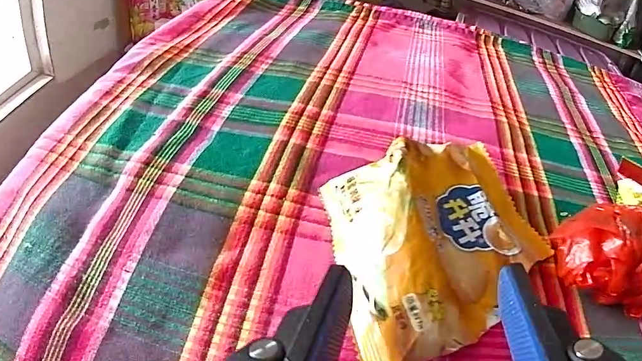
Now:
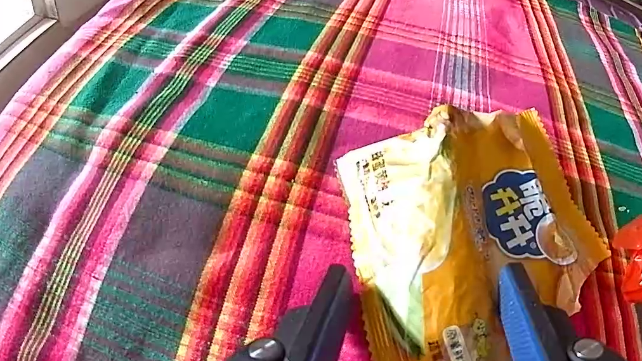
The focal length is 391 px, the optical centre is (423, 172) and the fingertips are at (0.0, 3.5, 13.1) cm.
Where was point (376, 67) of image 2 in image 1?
[349, 113]
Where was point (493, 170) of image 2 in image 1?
[445, 187]
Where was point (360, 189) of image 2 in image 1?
[338, 204]
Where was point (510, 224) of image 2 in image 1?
[461, 226]
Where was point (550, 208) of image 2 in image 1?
[495, 212]
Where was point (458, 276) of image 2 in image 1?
[413, 257]
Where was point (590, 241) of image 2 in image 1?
[530, 236]
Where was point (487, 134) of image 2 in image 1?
[438, 160]
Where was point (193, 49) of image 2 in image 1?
[198, 101]
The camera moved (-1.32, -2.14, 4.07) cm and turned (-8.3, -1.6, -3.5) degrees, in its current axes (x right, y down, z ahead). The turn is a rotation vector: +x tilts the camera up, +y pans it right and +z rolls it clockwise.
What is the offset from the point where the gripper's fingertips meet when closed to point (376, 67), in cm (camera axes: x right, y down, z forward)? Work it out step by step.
Match in image 1: (349, 113)
Lens distortion: small
With the camera's turn undone = (349, 113) rotated by (8.3, 1.6, 3.5) degrees = (364, 50)
Disparity in y = 50 - 67 = -17 px
Pixels from centre = 50 - 172 = -122 px
Depth = (focal length * move down - pixels from centre * move ahead) / disparity = (391 * (-2.14) - (-122) * 4.07) / (-17) = (-836.74 - (-496.54)) / (-17) = -340.2 / (-17) = 20.0 cm
Right of the camera: about -2.5 cm
Down from the camera: about -5.6 cm
From the fingertips = (right, down, depth) - fingertips = (-2.5, -5.6, 20.0) - (0.0, 3.5, 13.1) = (-2.5, -9.1, 6.9) cm
Between the fingers? no
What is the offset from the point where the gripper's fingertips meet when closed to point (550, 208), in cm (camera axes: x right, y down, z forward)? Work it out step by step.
Match in image 1: (495, 212)
Lens distortion: too large to triangulate
Depth by eye: about 15.1 cm
Right of the camera: about 5.1 cm
Down from the camera: about 1.4 cm
From the fingertips = (right, down, depth) - fingertips = (5.1, 1.4, 15.1) - (0.0, 3.5, 13.1) = (5.1, -2.1, 2.0) cm
Between the fingers? no
